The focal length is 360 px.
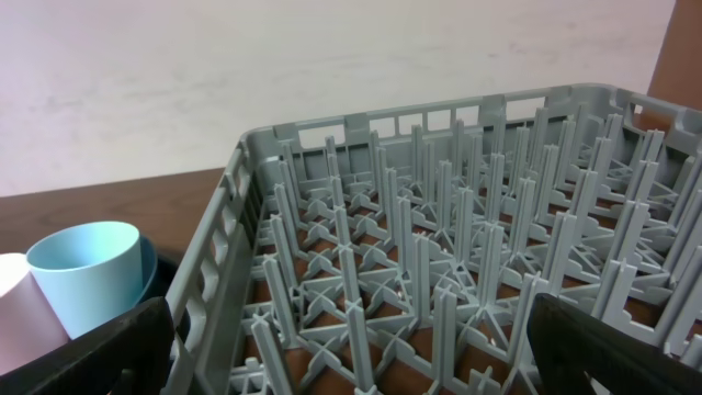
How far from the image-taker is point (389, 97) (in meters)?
0.578

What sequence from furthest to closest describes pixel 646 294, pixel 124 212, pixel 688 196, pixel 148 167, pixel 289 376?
1. pixel 148 167
2. pixel 124 212
3. pixel 688 196
4. pixel 646 294
5. pixel 289 376

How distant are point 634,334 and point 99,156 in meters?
0.731

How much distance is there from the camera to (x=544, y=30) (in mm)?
545

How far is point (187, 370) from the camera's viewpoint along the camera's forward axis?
0.205 meters

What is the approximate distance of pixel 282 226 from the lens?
12.62 inches

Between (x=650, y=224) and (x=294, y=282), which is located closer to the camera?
(x=294, y=282)

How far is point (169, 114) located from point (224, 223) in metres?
0.343

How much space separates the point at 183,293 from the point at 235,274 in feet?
0.295

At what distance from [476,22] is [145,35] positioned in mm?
488

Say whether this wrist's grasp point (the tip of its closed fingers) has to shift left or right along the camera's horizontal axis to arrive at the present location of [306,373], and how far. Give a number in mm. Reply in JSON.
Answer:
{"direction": "left", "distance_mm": 29}

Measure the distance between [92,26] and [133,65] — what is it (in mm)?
67

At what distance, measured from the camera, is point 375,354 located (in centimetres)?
26.8

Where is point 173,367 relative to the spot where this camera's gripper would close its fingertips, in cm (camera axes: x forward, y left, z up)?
(9.9, 9.5, -5.9)

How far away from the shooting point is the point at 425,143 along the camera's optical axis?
0.473 meters

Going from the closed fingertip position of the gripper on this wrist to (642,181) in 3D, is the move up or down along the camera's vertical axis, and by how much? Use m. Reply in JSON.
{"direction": "up", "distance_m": 0.048}

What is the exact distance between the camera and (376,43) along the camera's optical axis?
1.761ft

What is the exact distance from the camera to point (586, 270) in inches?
12.37

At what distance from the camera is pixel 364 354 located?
222 millimetres

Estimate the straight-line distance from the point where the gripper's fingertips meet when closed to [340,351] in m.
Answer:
0.194

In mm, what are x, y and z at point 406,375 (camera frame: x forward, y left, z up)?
(252, -42, -128)

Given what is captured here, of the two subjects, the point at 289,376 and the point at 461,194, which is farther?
the point at 461,194

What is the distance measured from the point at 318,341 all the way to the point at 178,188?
0.405 meters

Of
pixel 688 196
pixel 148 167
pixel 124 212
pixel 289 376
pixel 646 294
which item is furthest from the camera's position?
pixel 148 167

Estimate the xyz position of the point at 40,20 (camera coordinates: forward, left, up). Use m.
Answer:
(0.493, 0.429, 0.245)

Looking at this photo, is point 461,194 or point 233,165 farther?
point 233,165

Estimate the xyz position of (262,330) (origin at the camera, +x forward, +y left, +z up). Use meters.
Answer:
(0.197, 0.047, -0.075)
